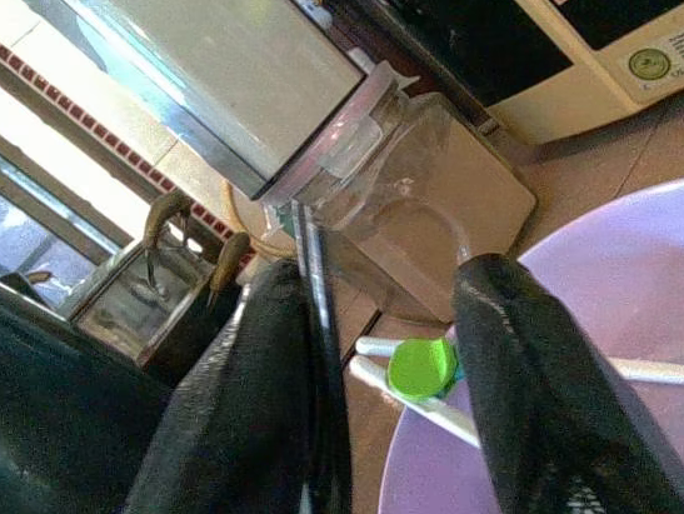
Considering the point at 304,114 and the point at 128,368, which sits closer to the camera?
the point at 304,114

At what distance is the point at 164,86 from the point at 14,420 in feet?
0.684

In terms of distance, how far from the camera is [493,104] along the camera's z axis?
1.125 feet

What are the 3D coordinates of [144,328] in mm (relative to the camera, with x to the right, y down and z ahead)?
(-191, 69, 489)

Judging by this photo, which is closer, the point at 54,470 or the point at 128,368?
the point at 54,470

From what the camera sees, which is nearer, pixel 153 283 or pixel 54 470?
pixel 54 470

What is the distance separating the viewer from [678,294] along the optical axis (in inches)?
5.96

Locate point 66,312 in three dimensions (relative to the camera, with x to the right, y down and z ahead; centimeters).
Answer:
(-23.7, 4.7, 43.4)

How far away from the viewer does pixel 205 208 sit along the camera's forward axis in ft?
2.509

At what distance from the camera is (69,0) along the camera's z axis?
10.54 inches

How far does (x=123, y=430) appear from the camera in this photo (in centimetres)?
30.8

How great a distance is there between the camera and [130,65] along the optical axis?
0.290m

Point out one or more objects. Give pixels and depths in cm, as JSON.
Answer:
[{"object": "handle", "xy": [321, 358], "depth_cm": 7.8}]

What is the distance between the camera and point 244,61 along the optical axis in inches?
11.11

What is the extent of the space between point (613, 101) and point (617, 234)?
151 millimetres

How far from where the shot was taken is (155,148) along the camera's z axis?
75.2 cm

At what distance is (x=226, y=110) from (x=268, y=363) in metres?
0.241

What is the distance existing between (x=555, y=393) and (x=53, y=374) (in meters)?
0.319
